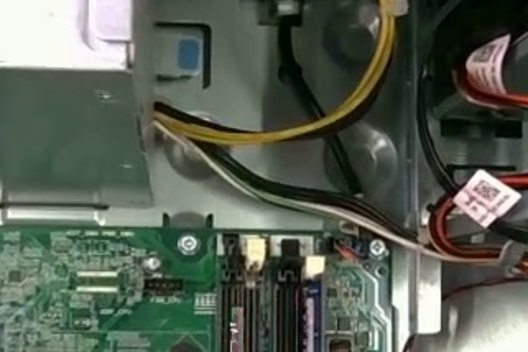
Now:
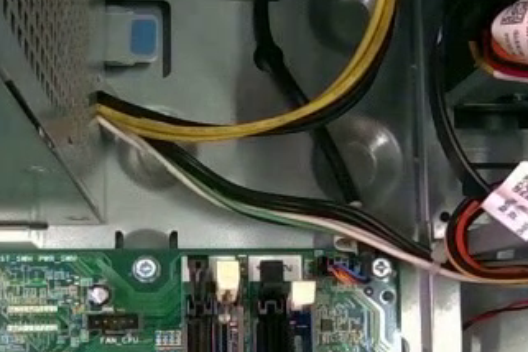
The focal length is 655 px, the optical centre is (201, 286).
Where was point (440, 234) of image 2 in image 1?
[425, 221]
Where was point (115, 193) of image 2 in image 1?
[162, 181]
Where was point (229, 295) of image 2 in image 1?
[256, 265]
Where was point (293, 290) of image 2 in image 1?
[307, 263]
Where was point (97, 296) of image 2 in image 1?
[152, 264]
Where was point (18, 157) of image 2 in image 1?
[117, 157]
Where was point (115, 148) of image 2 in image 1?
[164, 145]
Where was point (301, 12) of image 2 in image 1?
[318, 35]
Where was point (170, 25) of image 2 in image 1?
[210, 45]
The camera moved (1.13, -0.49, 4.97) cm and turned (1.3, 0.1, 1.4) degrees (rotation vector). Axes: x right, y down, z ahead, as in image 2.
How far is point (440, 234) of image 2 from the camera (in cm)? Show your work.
In image 1: (425, 221)
Lens distortion: small
Corrected for the turn = (425, 221) rotated by (-1.3, -0.1, -1.4) degrees = (422, 231)
Shift in x = 422 - 440 = -18 px
Pixels from centre = 422 - 201 = 221 px
Depth = (focal length · move right - pixels from centre · move ahead) / shift = (655 · 1.13 - 221 · 4.97) / (-18) = (740.15 - 1098.37) / (-18) = -358.22 / (-18) = 19.9 cm
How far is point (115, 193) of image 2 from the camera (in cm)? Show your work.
In image 1: (162, 181)
Lens distortion: small
Corrected for the turn = (162, 181) rotated by (-1.3, -0.1, -1.4) degrees = (159, 197)
Shift in x = 159 - 115 = 44 px
Pixels from centre = 159 - 201 = -42 px
Depth = (focal length · move right - pixels from centre · move ahead) / shift = (655 · 1.13 - (-42) · 4.97) / 44 = (740.15 - (-208.74)) / 44 = 948.89 / 44 = 21.6 cm
